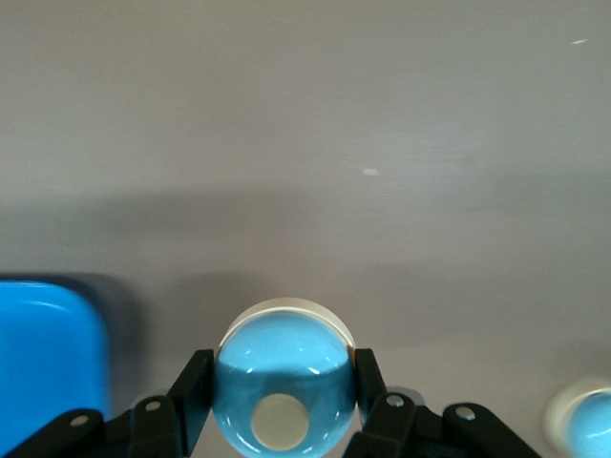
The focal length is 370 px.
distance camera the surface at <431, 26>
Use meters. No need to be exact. 0.25 m from the camera.
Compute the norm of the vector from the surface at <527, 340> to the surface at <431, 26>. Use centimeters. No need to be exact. Straight line: 24 cm.
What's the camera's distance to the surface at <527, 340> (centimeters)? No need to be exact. The surface at <527, 340> sits about 27 cm away.
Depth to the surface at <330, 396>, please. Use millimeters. 134 mm.
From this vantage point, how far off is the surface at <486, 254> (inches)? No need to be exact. The camera is 10 in from the surface at <486, 254>.
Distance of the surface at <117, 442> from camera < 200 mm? yes
